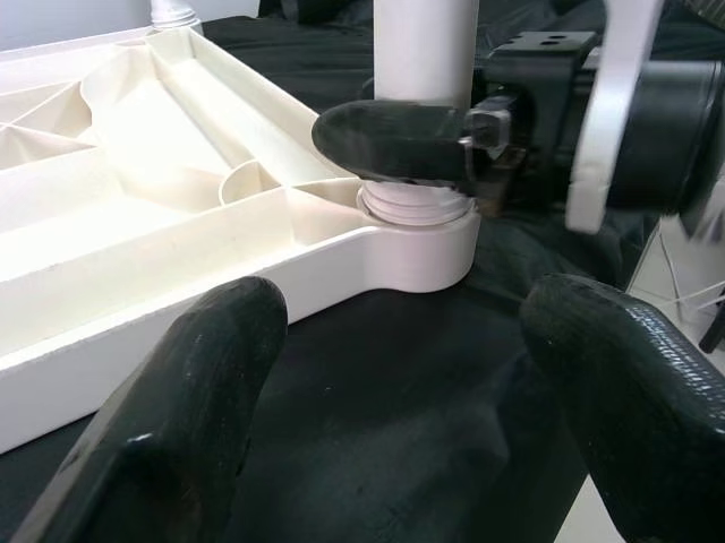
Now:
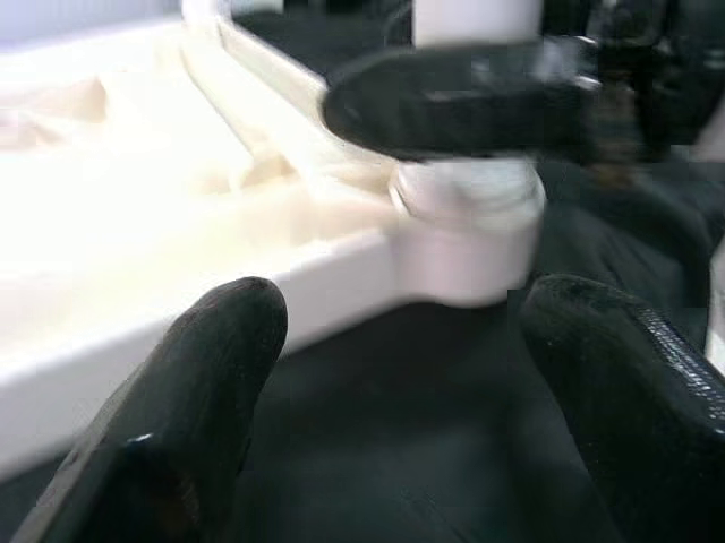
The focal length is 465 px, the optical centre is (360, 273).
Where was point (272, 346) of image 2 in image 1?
on the gripper
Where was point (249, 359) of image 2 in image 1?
on the gripper
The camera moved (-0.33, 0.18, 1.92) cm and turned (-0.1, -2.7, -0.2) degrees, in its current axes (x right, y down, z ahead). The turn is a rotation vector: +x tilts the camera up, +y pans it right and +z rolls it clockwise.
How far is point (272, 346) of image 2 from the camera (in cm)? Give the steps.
In image 1: it moves with the camera, so can't triangulate
Depth ≈ 9.2 cm
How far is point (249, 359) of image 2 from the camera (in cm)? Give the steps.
In image 1: it moves with the camera, so can't triangulate
Depth ≈ 7.8 cm
